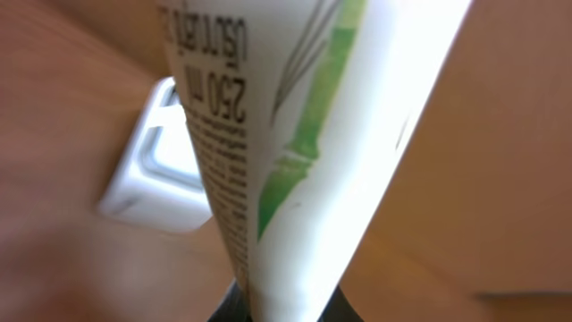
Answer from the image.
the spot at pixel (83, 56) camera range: 30.3 centimeters
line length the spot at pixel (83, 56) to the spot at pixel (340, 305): 35.8 centimeters
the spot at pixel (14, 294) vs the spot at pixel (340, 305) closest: the spot at pixel (340, 305)
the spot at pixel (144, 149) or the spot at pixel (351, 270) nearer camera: the spot at pixel (144, 149)
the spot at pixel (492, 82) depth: 28.6 centimeters
